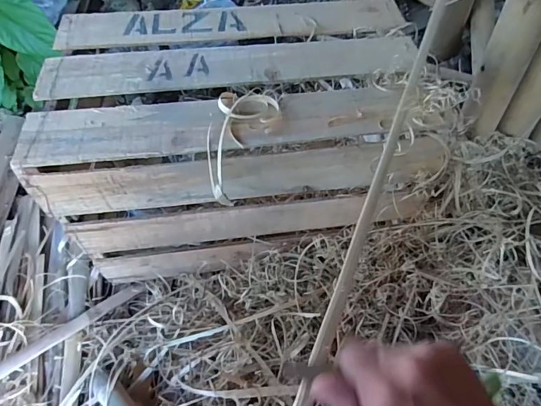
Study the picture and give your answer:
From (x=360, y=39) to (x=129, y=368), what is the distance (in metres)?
0.695

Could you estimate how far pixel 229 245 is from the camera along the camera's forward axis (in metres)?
0.742

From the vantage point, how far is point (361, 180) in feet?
1.889

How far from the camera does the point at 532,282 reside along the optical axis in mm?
656

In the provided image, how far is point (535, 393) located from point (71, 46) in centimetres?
92.8

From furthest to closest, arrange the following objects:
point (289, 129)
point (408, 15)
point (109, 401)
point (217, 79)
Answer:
point (408, 15), point (109, 401), point (217, 79), point (289, 129)

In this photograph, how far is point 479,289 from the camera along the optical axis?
2.191 ft

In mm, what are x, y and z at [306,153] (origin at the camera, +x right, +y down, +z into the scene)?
(49, -67, 537)

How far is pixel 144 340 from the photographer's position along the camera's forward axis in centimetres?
73.2

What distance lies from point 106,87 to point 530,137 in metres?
0.890

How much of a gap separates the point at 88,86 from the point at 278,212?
0.341 metres

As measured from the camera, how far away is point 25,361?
700 mm

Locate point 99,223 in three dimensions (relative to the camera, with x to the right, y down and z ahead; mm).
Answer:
(-269, 32, 631)

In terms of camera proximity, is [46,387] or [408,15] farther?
[408,15]

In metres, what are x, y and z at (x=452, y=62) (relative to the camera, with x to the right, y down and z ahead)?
(0.556, -0.430, 1.190)

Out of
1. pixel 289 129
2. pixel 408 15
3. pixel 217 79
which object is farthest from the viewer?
pixel 408 15

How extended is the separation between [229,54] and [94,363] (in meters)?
0.567

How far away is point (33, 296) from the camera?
2.503ft

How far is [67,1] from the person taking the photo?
1.297 metres

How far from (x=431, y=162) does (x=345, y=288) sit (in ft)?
1.163

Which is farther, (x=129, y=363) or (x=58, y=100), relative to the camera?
(x=129, y=363)

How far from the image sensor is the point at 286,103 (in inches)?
21.99

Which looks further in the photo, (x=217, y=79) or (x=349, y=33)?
(x=349, y=33)
